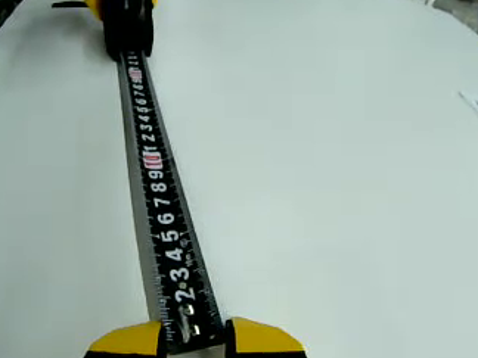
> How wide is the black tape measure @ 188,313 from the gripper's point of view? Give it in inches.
About 1.0 in, judging by the image.
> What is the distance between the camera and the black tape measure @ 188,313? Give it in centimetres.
The depth is 11.5 cm.
